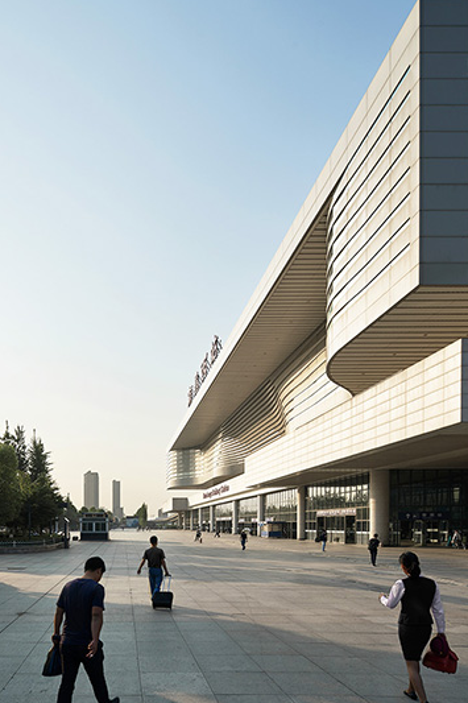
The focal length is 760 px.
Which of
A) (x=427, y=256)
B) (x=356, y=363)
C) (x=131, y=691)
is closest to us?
(x=131, y=691)

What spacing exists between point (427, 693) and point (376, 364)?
1238 inches

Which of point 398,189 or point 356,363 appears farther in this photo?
point 356,363

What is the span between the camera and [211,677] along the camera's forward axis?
8.95 meters

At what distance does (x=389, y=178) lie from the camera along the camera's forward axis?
30.3 meters

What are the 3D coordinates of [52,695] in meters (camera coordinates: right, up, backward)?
(-1.94, -3.68, -8.11)

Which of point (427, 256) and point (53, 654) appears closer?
point (53, 654)

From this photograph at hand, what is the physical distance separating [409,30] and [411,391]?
1393cm

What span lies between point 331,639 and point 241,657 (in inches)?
89.7

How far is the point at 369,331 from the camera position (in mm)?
32925

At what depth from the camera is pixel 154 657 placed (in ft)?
33.3

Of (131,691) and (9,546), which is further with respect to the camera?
(9,546)

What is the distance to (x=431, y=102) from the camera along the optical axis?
27.9m

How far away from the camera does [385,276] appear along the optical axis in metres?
30.2

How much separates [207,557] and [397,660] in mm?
29238

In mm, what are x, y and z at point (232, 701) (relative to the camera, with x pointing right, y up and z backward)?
(-13, -3606, -7837)

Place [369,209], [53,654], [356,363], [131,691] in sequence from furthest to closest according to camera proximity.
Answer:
[356,363] > [369,209] > [131,691] > [53,654]

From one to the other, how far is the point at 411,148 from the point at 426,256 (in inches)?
169

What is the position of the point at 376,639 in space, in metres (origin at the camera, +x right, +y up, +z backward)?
(2.25, -4.54, -12.03)

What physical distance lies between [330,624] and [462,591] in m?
9.00

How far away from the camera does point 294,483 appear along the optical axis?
71.0 m

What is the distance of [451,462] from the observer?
45.5 meters

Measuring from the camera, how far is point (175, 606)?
53.4 feet
